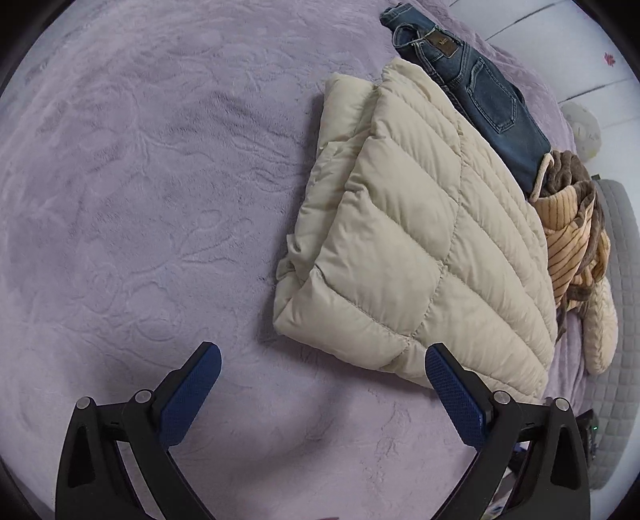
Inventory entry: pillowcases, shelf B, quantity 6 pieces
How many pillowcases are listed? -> The entry lists 6 pieces.
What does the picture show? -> A gripper's two jaws reach toward a folded, quilted cream item on a lilac cover, with folded jeans and other clothing or fabric nearby.
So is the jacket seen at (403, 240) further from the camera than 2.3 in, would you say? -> yes
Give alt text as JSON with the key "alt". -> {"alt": "Gripper jaws near a folded cream quilted item on a lilac bedspread, with folded jeans beside it"}
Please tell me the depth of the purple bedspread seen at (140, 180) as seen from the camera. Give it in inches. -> 4.5 in
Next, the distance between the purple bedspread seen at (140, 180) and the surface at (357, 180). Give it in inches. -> 5.1 in
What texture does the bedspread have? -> It is soft and plush, with an embossed pattern of curling lines.
